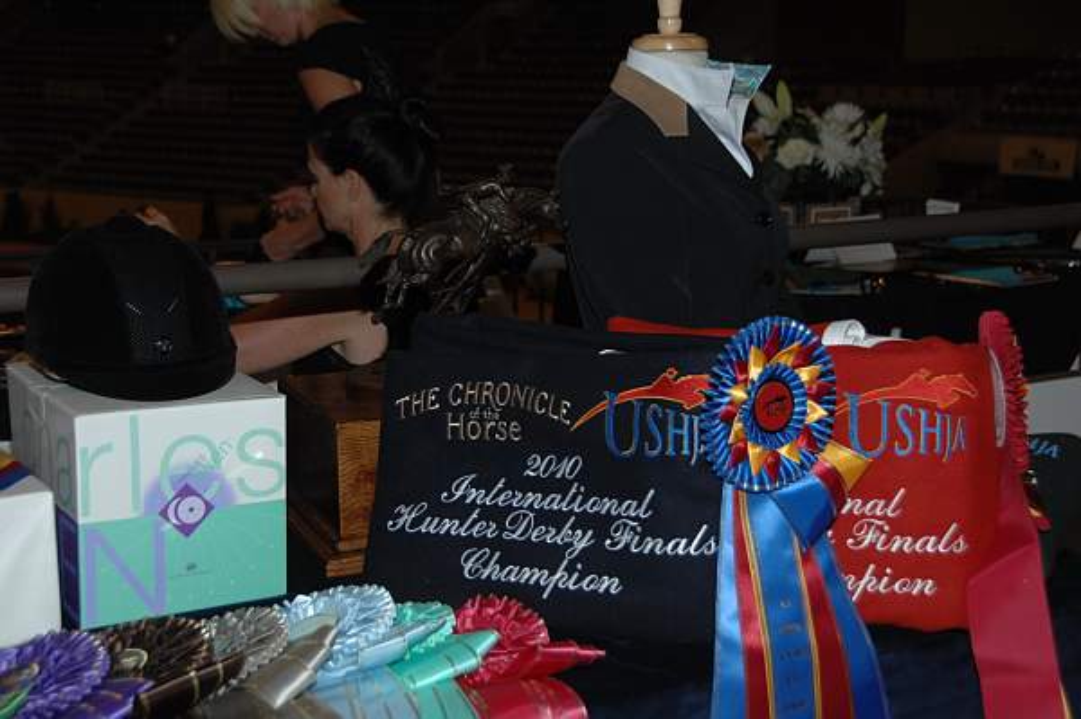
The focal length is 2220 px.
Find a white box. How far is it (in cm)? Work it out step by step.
Location: (155, 494)
Endpoints: (11, 429), (281, 552)
Span in pixels = √((281 - 11)² + (552 - 429)²) = 297 px
Actual span ≈ 33.2 cm
Depth = focal length × actual span / span in pixels = 2220 × 33.2 / 297 = 248.2 cm
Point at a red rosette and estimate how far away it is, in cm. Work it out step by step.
Location: (1011, 386)
Endpoints: (997, 312), (1024, 473)
Span in pixels = √((1024 - 997)² + (473 - 312)²) = 163 px
Actual span ≈ 19.3 cm
Depth = focal length × actual span / span in pixels = 2220 × 19.3 / 163 = 262.9 cm
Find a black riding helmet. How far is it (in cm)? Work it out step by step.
Location: (130, 314)
Endpoints: (35, 274), (235, 359)
Span in pixels = √((235 - 35)² + (359 - 274)²) = 217 px
Actual span ≈ 24.5 cm
Depth = focal length × actual span / span in pixels = 2220 × 24.5 / 217 = 250.6 cm
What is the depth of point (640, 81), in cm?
288.0
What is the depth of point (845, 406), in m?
2.524
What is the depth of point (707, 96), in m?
2.925
